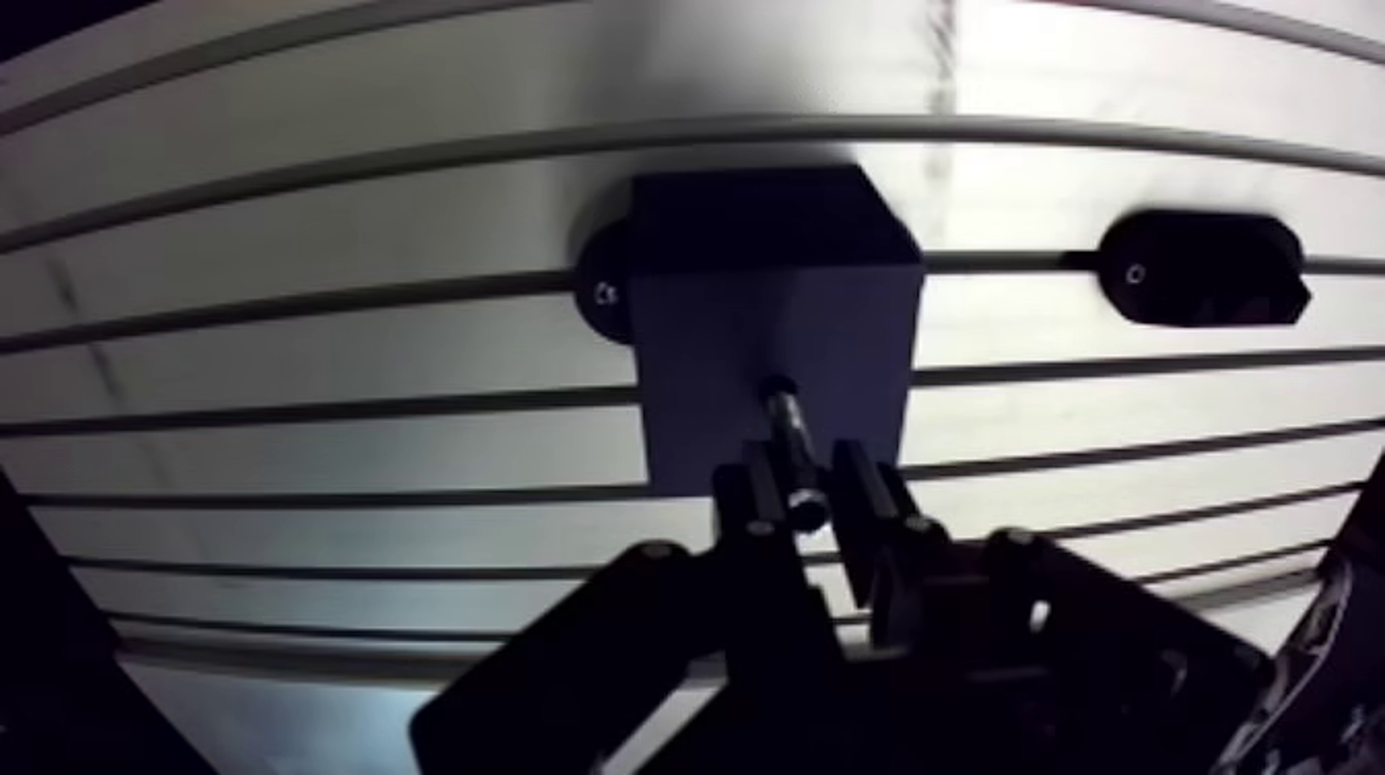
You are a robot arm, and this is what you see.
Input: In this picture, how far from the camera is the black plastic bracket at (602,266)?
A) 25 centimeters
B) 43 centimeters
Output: A
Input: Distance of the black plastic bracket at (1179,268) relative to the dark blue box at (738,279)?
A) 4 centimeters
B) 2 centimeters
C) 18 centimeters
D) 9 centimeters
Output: C
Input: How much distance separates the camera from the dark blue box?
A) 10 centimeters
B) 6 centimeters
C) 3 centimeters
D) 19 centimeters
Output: D
